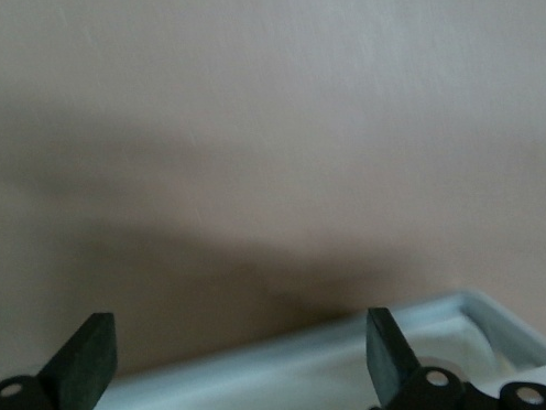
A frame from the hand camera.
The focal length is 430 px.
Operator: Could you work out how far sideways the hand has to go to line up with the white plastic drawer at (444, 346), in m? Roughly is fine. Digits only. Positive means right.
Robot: +0.11
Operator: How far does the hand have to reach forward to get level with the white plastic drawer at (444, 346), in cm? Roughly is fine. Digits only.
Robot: 9
